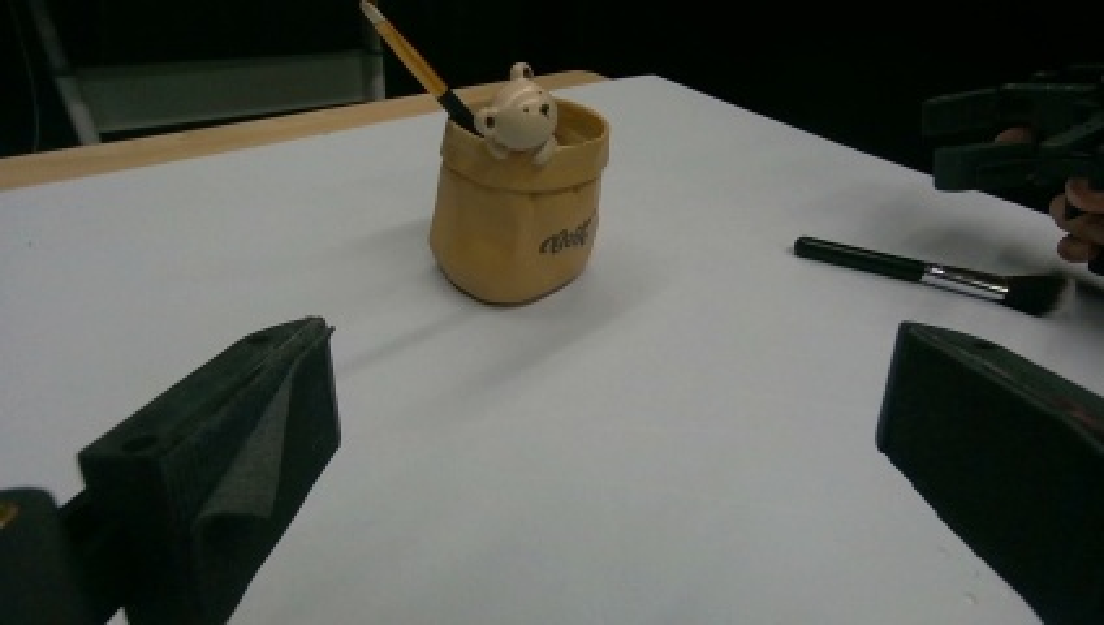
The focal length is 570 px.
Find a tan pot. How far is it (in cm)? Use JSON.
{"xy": [516, 214], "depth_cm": 24.5}
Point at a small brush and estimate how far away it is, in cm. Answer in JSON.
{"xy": [1029, 292], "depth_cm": 32.1}
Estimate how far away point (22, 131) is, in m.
1.274
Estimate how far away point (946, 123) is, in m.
0.372
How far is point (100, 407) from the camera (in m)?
0.198
